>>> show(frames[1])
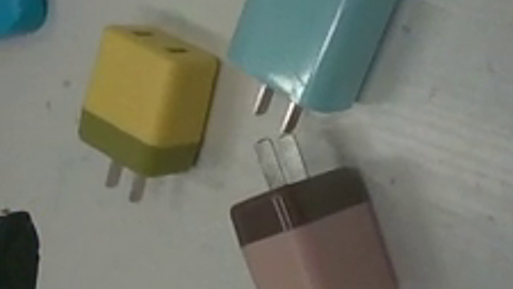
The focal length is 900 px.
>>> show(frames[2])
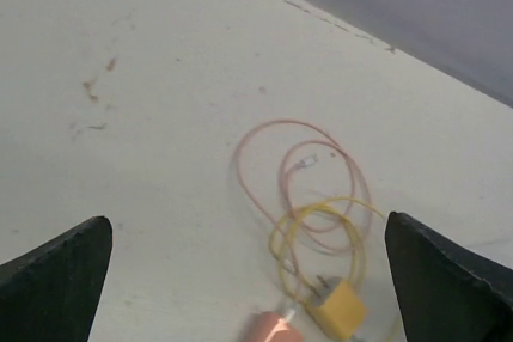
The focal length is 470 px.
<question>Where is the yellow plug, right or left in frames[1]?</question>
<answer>Left.</answer>
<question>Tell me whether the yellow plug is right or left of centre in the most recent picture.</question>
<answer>Right.</answer>
